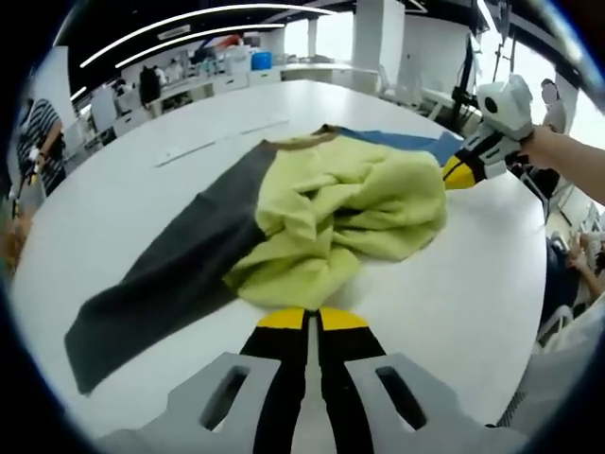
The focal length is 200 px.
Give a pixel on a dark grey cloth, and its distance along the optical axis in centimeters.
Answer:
(180, 265), 13.3 centimeters

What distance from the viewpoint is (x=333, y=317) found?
0.096 meters

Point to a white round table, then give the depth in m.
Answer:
[169, 141], 0.353 m

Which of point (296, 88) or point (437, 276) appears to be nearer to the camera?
point (437, 276)

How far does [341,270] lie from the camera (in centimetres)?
14.2

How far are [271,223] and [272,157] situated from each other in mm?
157

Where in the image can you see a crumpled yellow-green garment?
(349, 213)

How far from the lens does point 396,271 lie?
0.520 feet

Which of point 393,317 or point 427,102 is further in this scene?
point 427,102

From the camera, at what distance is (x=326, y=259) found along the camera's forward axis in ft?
0.490

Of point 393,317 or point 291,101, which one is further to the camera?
point 291,101

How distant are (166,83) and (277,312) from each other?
19.770 feet

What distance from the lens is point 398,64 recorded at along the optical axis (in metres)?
2.804

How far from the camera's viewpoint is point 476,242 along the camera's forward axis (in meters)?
0.178

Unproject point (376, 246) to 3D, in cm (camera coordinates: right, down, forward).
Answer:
(5.7, 2.0, 16.5)

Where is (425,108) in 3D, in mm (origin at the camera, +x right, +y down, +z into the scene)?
(1345, -1328, 1763)

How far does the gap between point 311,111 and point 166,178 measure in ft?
1.178

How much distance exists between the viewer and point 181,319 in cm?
12.1

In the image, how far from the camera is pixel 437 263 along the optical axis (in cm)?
16.2

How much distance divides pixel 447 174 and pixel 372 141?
149mm
